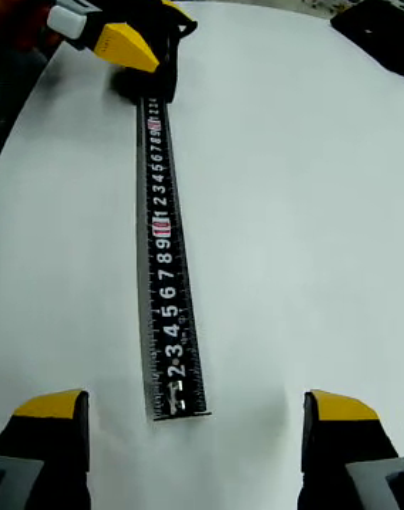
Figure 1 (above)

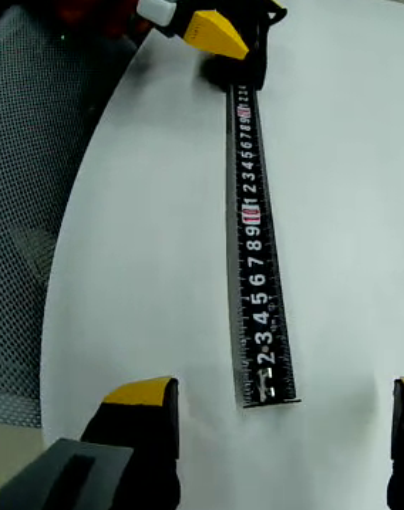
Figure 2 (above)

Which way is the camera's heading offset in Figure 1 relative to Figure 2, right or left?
right
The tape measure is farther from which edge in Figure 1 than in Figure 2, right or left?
right
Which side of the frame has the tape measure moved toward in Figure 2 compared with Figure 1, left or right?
right
